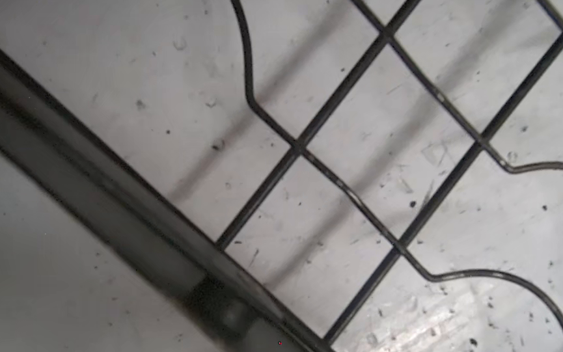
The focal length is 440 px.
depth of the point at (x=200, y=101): 13 cm
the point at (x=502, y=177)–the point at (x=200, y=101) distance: 9 cm
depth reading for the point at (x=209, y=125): 13 cm
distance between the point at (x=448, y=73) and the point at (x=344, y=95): 3 cm
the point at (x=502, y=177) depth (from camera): 13 cm
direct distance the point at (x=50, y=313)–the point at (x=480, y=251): 13 cm
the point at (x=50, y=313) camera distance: 13 cm
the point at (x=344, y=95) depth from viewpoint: 13 cm
